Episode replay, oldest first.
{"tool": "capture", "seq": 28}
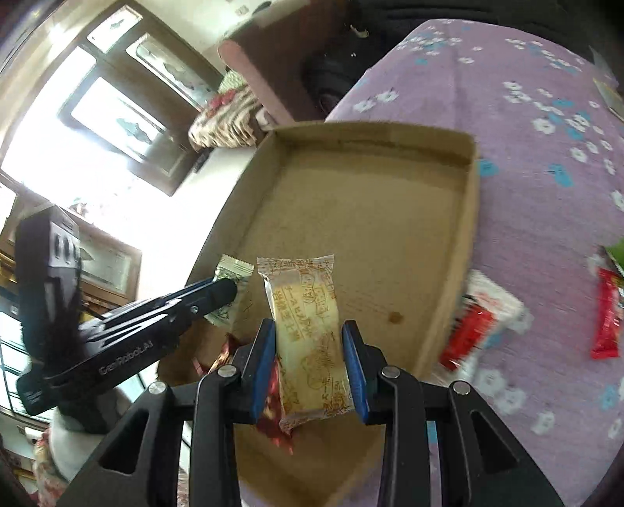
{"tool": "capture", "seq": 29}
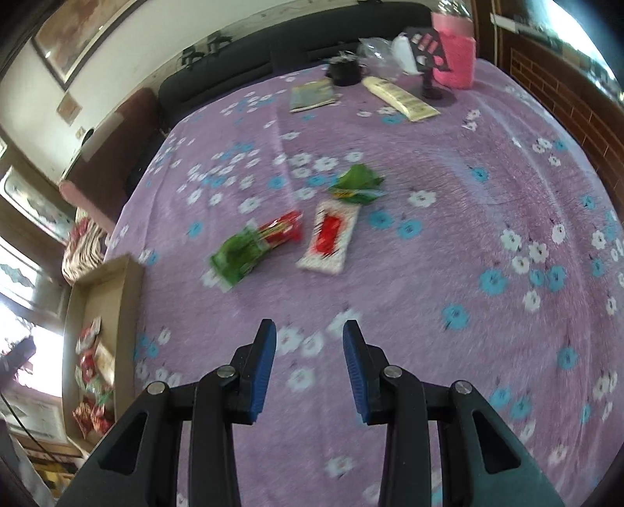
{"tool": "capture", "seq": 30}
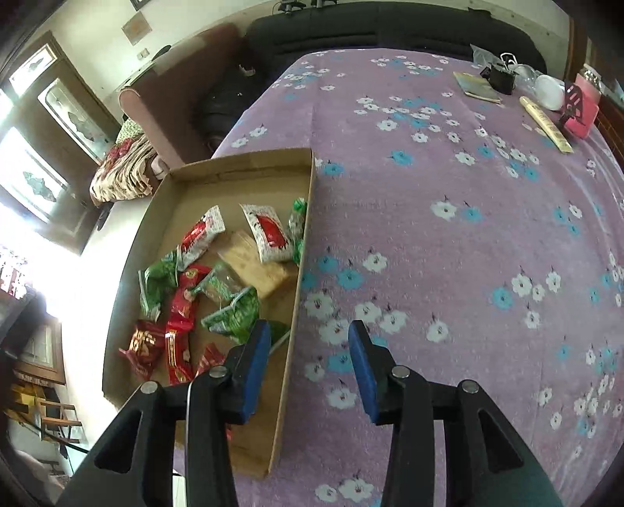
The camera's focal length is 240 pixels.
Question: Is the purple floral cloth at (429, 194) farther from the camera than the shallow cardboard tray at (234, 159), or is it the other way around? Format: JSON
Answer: {"result": "shallow cardboard tray"}

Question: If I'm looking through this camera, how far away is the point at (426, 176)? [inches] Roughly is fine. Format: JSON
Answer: {"result_in": 9}

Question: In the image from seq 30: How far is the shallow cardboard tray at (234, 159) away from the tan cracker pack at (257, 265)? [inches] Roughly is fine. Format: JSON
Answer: {"result_in": 5}

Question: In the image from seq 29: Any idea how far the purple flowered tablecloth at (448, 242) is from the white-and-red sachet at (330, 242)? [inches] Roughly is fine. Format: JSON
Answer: {"result_in": 4}

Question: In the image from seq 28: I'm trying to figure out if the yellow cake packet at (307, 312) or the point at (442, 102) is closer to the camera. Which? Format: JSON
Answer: {"result": "yellow cake packet at (307, 312)"}

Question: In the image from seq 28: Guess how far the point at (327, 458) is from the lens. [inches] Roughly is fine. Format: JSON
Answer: {"result_in": 5}

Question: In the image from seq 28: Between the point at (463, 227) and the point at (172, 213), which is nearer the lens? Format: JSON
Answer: {"result": "point at (463, 227)"}

